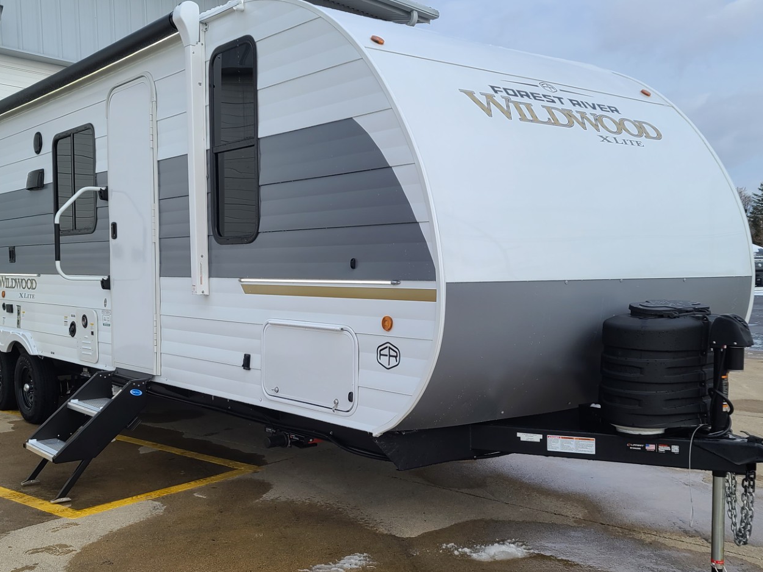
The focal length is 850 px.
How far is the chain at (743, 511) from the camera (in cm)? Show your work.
Edges: (746, 472), (745, 544)
Physical size ~ 30.5 cm
Size in the image = sqrt((746 - 745)**2 + (544 - 472)**2) = 72 px
Depth = focal length * physical size / size in the image = 850 * 30.5 / 72 = 360.1 cm
